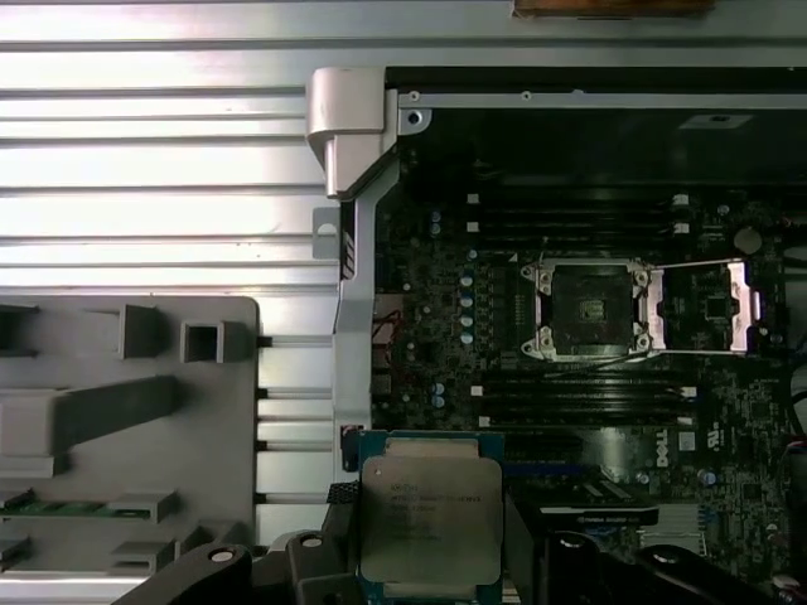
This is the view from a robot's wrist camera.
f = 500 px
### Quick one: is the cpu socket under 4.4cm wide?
No

